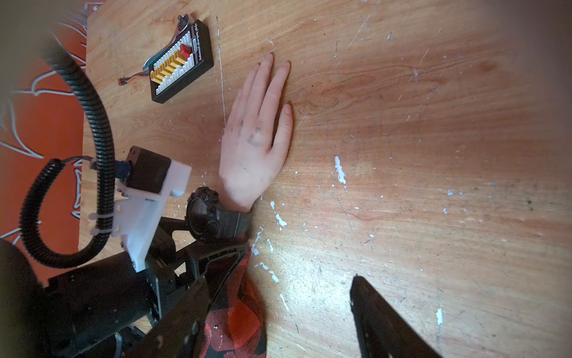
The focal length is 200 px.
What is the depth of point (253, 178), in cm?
23.9
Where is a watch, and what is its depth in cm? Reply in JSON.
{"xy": [211, 217], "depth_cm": 21.4}
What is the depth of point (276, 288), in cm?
24.3
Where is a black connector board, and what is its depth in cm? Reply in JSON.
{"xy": [181, 61], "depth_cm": 32.2}
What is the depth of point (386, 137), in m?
0.190
